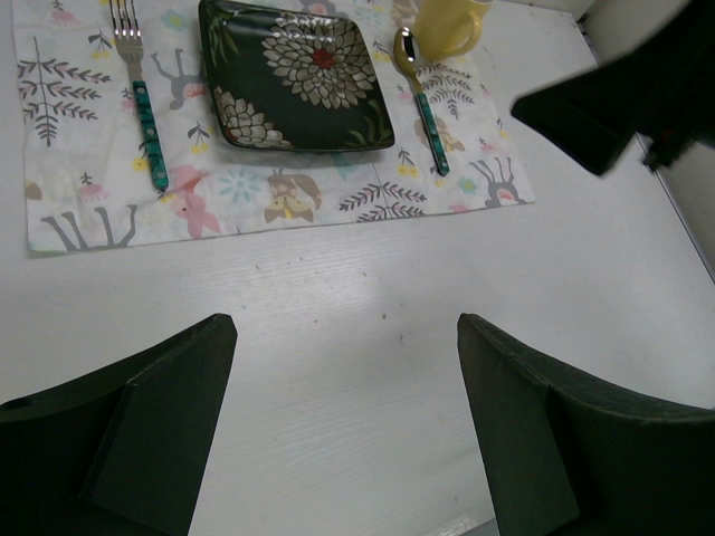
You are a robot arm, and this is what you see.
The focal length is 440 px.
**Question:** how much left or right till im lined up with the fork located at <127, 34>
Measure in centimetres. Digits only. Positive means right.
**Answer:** -22.7

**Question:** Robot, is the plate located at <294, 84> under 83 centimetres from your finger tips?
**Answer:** Yes

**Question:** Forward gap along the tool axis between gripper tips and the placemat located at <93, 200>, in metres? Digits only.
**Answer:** 0.200

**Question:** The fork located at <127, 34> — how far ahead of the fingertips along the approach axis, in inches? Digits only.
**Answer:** 15.0

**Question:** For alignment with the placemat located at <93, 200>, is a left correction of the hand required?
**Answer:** Yes

